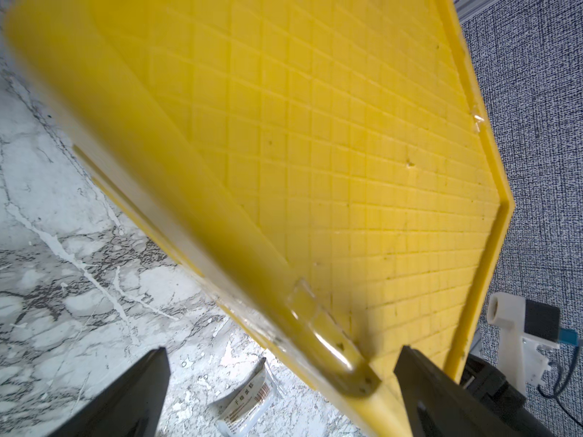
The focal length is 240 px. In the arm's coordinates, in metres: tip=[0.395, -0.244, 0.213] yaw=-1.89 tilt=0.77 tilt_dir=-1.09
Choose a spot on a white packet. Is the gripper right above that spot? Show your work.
White packet: pixel (253, 399)
Where the gripper would land: (175, 281)
Gap right in the image ≈ 0.085 m
Gap up in the image ≈ -0.134 m
Image right, in the arm's axes = (cos(yaw), sin(yaw)) = (cos(-1.89), sin(-1.89)) = (-0.314, -0.949)
Image up, in the arm's axes = (-sin(yaw), cos(yaw)) = (0.949, -0.314)
Move = gap right × image right + gap up × image up = 0.085 × (-0.314, -0.949) + (-0.134) × (0.949, -0.314) = (-0.154, -0.039) m
Target = tip + move = (0.395, -0.244) + (-0.154, -0.039) = (0.241, -0.283) m
Length of the move = √((-0.154)² + (-0.039)²) = 0.159 m
Lined up (within 0.02 m)? 0.159 ≥ 0.02, so no
